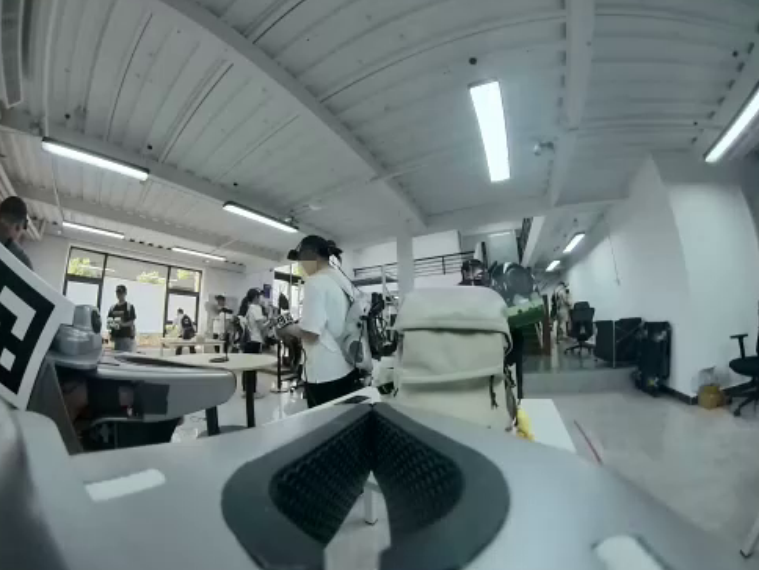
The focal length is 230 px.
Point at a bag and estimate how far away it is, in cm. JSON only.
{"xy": [452, 332], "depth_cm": 53.6}
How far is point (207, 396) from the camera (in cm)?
13.2
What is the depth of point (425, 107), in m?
1.734
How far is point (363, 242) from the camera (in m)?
4.355
